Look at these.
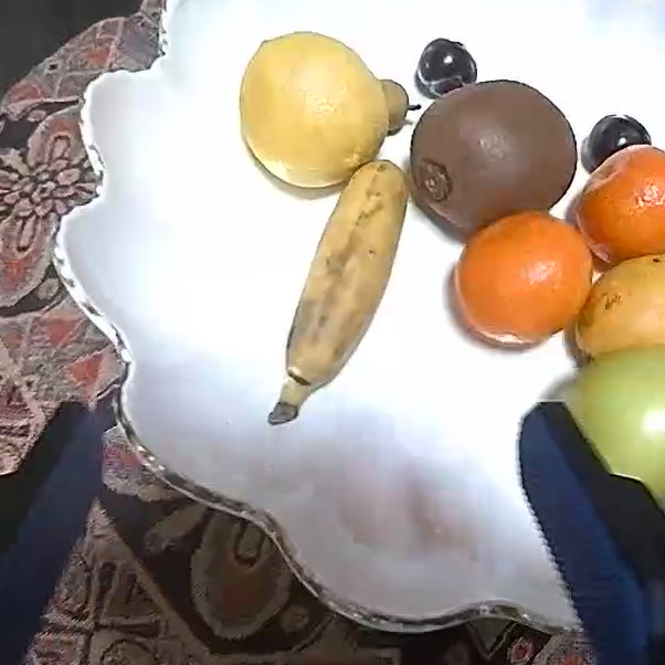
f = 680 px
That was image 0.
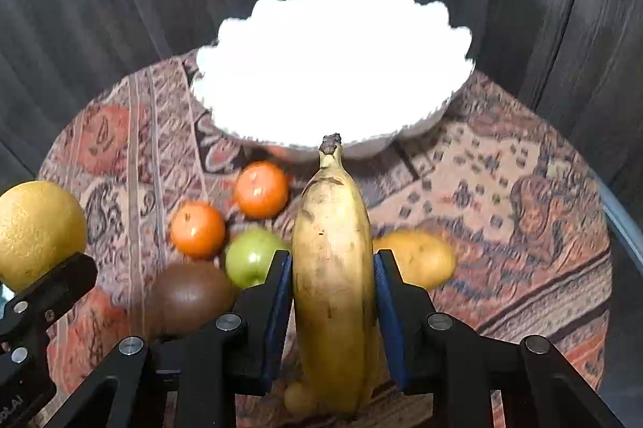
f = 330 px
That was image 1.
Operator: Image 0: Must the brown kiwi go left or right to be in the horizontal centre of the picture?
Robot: left
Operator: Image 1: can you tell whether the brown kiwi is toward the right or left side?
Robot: left
